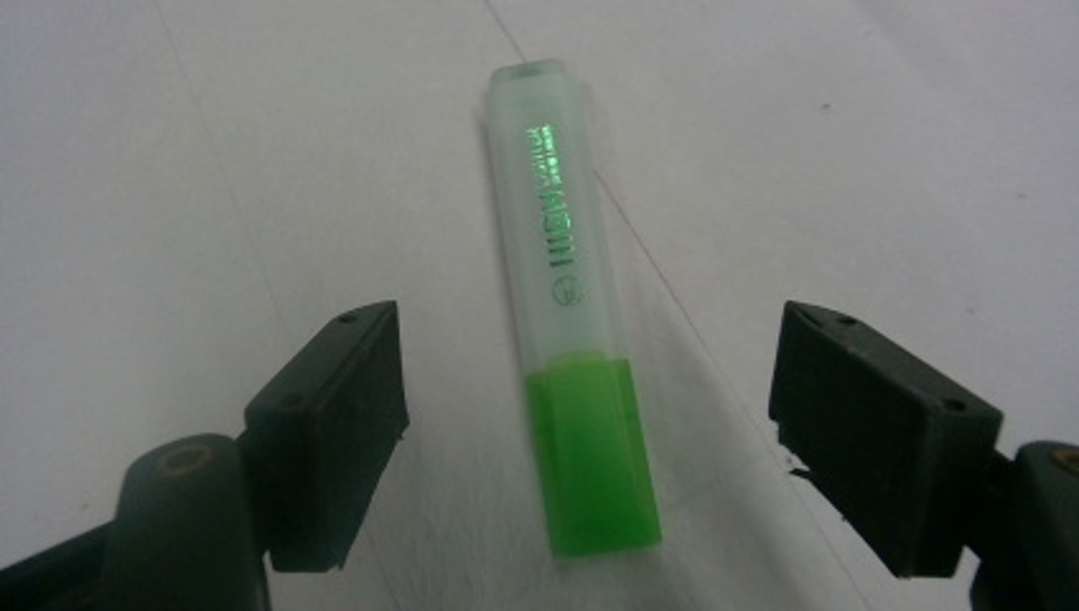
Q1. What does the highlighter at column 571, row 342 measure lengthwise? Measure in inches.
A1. close to 4.5 inches

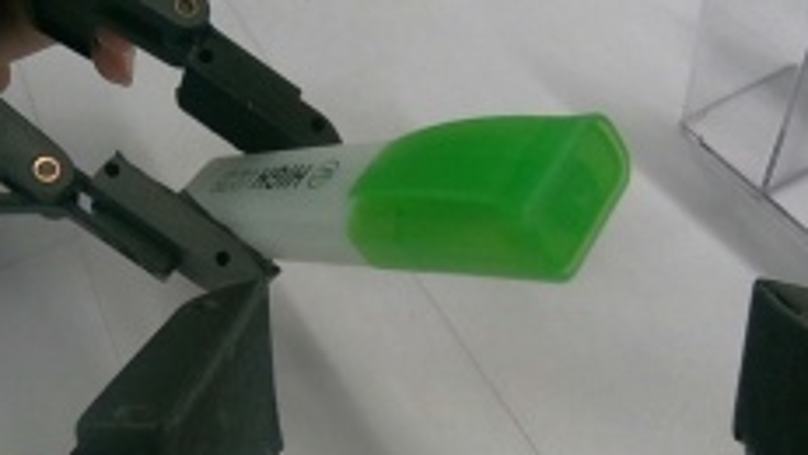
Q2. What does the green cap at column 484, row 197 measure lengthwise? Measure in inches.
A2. close to 1.7 inches

